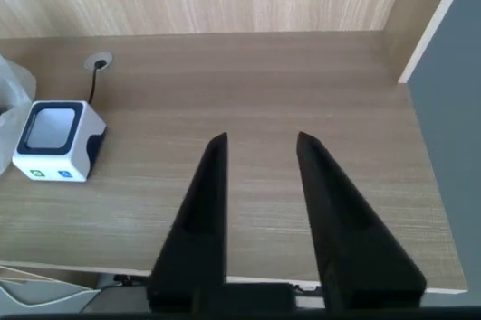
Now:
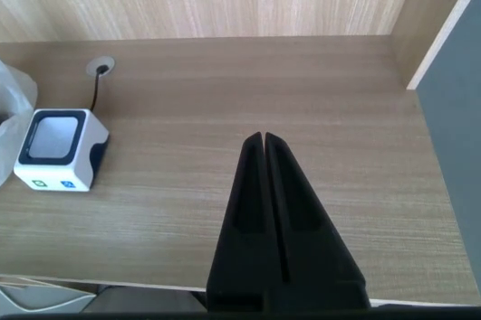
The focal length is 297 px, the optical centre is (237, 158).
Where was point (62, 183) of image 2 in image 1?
[59, 172]
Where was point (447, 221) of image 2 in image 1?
[436, 209]
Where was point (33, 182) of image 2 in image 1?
[31, 172]
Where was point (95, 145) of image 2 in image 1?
[92, 136]
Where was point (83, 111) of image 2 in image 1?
[81, 103]
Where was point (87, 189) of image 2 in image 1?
[84, 179]
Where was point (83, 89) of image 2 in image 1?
[81, 83]
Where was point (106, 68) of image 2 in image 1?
[104, 62]
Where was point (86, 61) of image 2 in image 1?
[84, 56]
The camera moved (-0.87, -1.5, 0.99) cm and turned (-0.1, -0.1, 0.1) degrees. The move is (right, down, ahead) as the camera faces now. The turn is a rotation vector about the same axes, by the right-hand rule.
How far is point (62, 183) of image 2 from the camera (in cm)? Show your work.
Match in image 1: (59, 172)
Lens distortion: small
With the camera's turn undone = (59, 172) rotated by (0.1, 0.1, -0.1) degrees = (60, 172)
Shift in y = 172 − 183 = -11 px
Pixels from centre = 172 − 158 = 14 px
Depth = (focal length × move down − pixels from centre × move ahead) / shift = (297 × (-1.5) − 14 × 0.99) / (-11) = (-445.5 − 13.86) / (-11) = -459.36 / (-11) = 41.8 cm
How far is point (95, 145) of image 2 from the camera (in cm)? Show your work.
Match in image 1: (92, 136)
Lens distortion: small
With the camera's turn undone = (92, 136) rotated by (0.1, 0.1, -0.1) degrees = (93, 136)
Shift in y = 136 − 145 = -9 px, too small to triangulate
Estimated depth ≈ 45.6 cm
